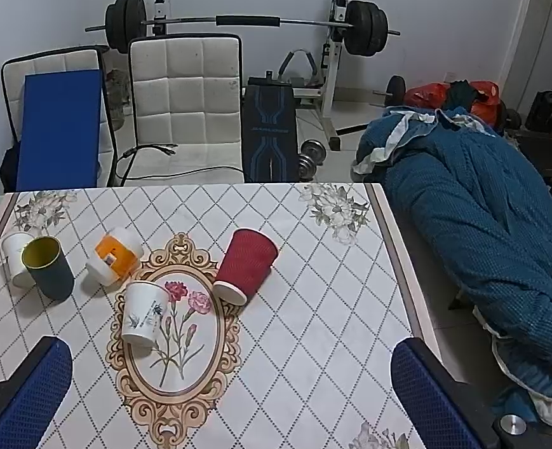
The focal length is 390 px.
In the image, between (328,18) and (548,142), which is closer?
(328,18)

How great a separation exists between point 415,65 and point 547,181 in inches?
50.37

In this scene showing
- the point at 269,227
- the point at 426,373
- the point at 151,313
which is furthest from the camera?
the point at 269,227

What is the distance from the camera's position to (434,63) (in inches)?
99.80

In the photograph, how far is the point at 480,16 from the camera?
2.257 meters

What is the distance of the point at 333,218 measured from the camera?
822mm

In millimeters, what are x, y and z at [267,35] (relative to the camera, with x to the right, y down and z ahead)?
(-27, -1176, 2246)

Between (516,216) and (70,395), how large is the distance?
1618 millimetres

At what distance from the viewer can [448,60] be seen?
251.6cm

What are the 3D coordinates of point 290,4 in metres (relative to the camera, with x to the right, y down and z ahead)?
(0.122, -1.346, 2.144)

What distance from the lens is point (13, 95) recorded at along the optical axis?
116.2cm

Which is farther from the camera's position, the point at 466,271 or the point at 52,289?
the point at 466,271

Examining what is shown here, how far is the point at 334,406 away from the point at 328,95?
6.947 ft

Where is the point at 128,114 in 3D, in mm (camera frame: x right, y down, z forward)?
(-886, -679, 2204)

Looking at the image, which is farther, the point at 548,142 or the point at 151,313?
the point at 548,142

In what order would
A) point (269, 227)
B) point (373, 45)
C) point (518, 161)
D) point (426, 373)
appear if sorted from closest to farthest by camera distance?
point (426, 373) < point (269, 227) < point (518, 161) < point (373, 45)

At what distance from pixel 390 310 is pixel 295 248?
21.7cm

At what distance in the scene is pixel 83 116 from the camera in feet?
3.868

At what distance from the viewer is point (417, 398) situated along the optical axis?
9.8 centimetres

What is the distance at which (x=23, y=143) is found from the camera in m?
1.132

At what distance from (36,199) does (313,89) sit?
2.033m

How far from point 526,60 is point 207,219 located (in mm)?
3037

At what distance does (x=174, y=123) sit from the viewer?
4.615ft
